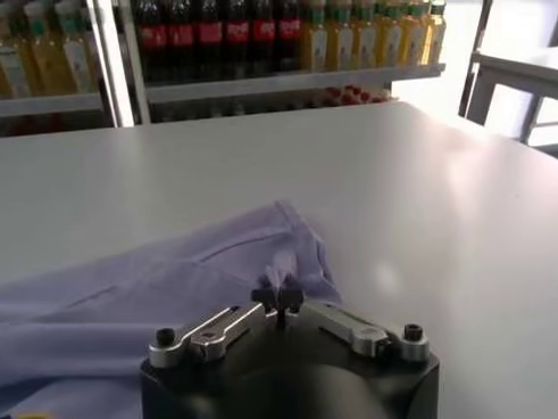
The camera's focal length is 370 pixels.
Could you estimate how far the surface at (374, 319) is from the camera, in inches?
About 8.4 in from the camera.
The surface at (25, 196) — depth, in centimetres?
Somewhere near 32.9 cm.
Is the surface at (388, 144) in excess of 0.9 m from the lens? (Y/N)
N
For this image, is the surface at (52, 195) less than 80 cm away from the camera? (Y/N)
Y
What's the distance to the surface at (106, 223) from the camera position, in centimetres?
That's 29.2 cm.
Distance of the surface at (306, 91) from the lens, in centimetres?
Approximately 131.4 cm.
